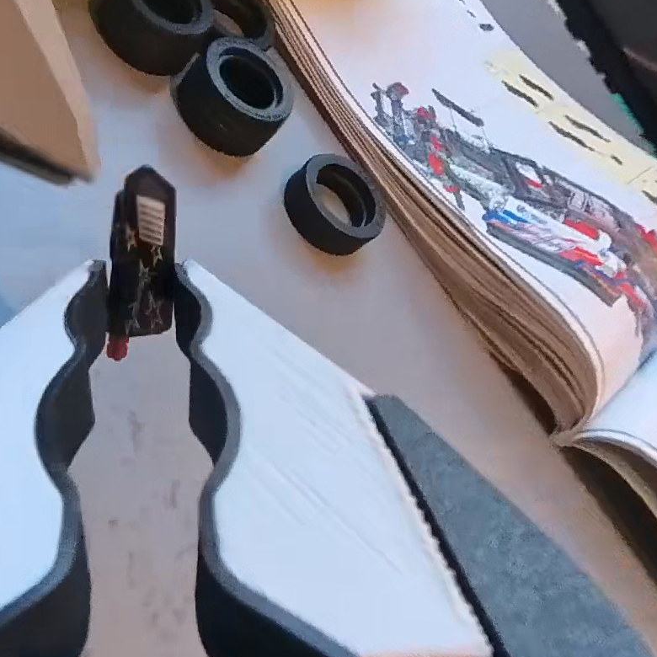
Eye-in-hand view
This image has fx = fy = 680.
Measured from the camera, the point at x=205, y=434 is 11.0 centimeters away.
The point at x=249, y=398 is at a depth of 9.7 centimeters.
The segment joining the point at x=388, y=372 and the point at x=522, y=39 has a length of 32.1 centimeters.
Measured in 3D, the distance from the point at x=189, y=466 to the point at x=472, y=326 is 16.8 centimeters.
